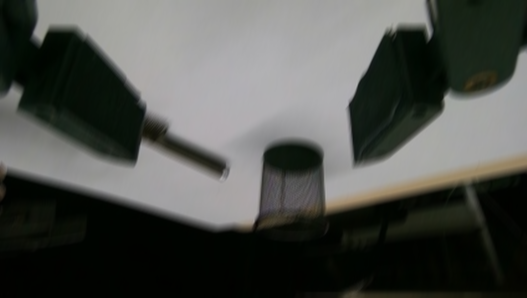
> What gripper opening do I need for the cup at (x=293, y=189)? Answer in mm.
About 77 mm.
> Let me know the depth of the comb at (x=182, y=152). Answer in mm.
About 359 mm.
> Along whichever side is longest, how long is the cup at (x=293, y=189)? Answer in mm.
About 127 mm.
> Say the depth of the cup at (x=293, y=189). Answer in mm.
About 311 mm.
